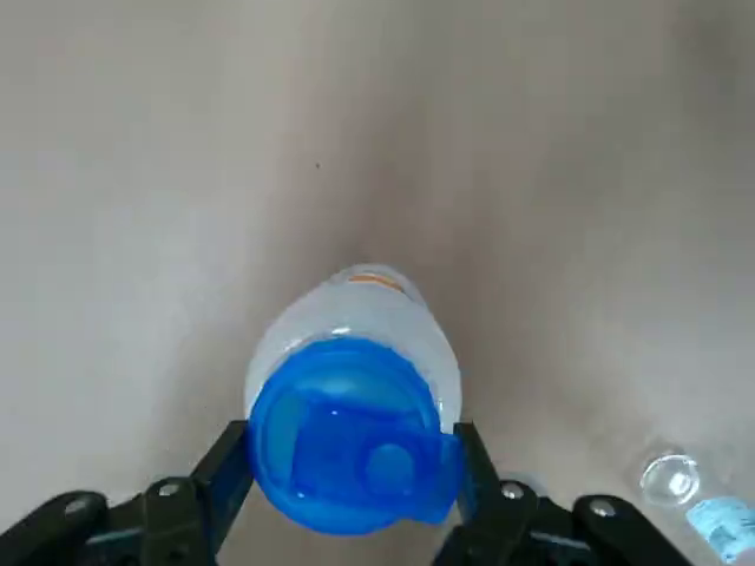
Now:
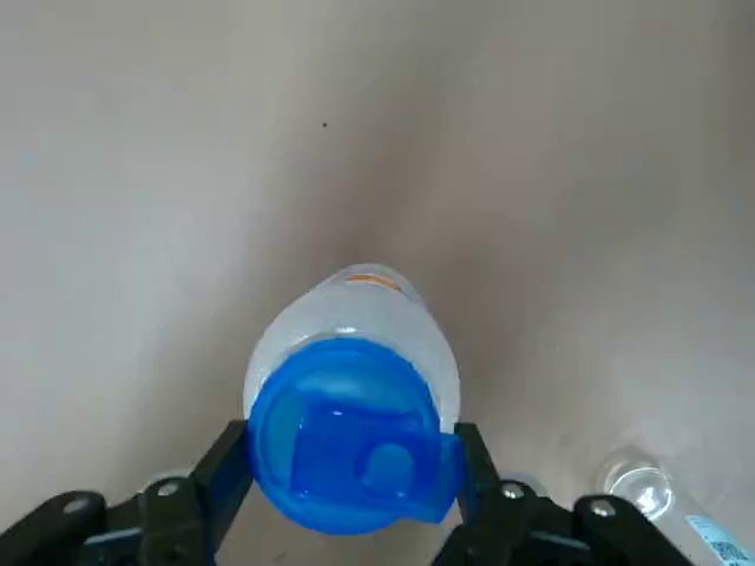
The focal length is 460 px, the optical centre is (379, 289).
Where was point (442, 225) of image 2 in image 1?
[440, 246]
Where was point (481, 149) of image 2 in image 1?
[467, 171]
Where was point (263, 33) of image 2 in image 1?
[252, 89]
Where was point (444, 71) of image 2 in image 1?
[424, 104]
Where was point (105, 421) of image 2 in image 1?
[144, 468]
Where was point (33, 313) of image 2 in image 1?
[64, 375]
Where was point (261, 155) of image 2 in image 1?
[263, 201]
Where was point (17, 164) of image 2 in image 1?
[33, 237]
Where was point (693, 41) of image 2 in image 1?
[647, 52]
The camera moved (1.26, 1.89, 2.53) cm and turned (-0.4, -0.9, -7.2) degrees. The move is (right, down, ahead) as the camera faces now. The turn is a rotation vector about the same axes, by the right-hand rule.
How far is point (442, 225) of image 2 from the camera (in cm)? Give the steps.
In image 1: (440, 246)
Lens distortion: small
Without the rotation = (440, 246) rotated by (0.4, 0.9, 7.2) degrees = (453, 251)
Parallax in y = 251 - 225 = 26 px
Pixels from centre = 251 - 289 = -38 px
Depth = (focal length * move down - pixels from centre * move ahead) / parallax = (460 * 1.89 - (-38) * 2.53) / 26 = (869.4 - (-96.14)) / 26 = 965.54 / 26 = 37.1 cm
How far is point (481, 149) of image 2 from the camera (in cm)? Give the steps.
In image 1: (467, 171)
Lens distortion: small
Without the rotation = (467, 171) rotated by (0.4, 0.9, 7.2) degrees = (489, 180)
Parallax in y = 180 - 149 = 31 px
Pixels from centre = 180 - 289 = -109 px
Depth = (focal length * move down - pixels from centre * move ahead) / parallax = (460 * 1.89 - (-109) * 2.53) / 31 = (869.4 - (-275.77)) / 31 = 1145.17 / 31 = 36.9 cm
